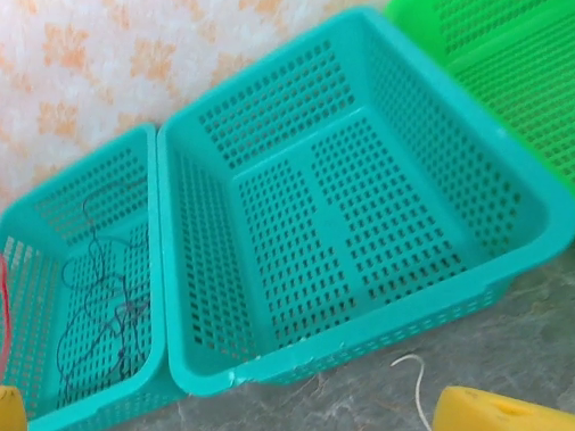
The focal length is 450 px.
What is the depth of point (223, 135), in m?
0.53
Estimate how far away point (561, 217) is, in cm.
23.2
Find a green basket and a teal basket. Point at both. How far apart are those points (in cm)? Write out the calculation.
Green basket: pixel (504, 31), depth: about 46.9 cm
Teal basket: pixel (348, 207), depth: about 44.0 cm
Offset in the image plane: about 25.9 cm
Depth offset = 46.9 - 44.0 = 2.9 cm
Straight-line distance = sqrt(offset in the image plane^2 + depth offset^2) = sqrt(25.9^2 + 2.9^2) = 26.1 cm
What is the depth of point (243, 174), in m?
0.55
